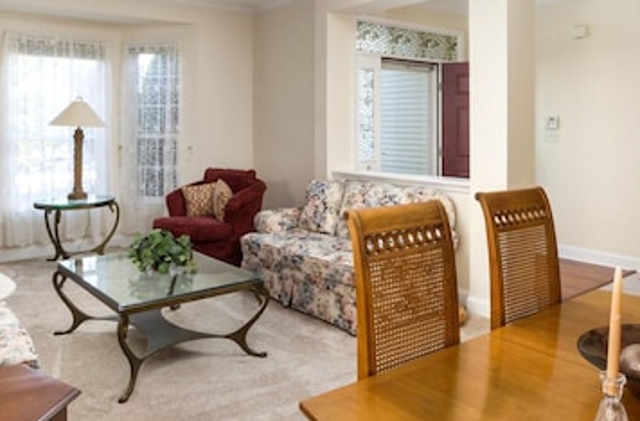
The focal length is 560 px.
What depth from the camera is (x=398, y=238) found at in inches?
61.7

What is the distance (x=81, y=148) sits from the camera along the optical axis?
5629mm

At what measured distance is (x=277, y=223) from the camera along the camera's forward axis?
15.4 feet

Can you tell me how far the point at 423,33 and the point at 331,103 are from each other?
159 centimetres

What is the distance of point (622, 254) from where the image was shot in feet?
16.0

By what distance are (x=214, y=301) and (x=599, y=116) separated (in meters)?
3.73

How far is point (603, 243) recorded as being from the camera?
16.5 feet

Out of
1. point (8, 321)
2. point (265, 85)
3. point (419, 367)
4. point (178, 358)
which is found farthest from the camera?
point (265, 85)

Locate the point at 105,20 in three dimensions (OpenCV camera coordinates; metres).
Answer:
(-2.19, -1.97, 5.81)

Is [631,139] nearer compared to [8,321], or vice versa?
[8,321]

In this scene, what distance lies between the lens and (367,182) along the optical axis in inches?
186

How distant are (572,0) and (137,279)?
4.48m

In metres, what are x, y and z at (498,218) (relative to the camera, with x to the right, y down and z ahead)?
(0.61, 0.02, 1.85)

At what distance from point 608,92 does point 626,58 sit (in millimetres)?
339

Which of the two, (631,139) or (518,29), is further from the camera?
(631,139)

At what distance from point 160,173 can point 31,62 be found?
1615 millimetres

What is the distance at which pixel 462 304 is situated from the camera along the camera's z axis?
13.2 feet

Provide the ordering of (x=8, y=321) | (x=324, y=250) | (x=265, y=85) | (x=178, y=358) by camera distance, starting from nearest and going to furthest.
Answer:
(x=8, y=321) → (x=178, y=358) → (x=324, y=250) → (x=265, y=85)

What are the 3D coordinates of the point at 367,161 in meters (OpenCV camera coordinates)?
(0.49, -0.51, 5.61)

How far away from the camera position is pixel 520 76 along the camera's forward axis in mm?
3519

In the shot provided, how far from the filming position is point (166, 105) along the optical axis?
601cm

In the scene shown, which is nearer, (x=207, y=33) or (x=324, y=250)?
(x=324, y=250)

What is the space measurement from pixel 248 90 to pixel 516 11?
347 cm
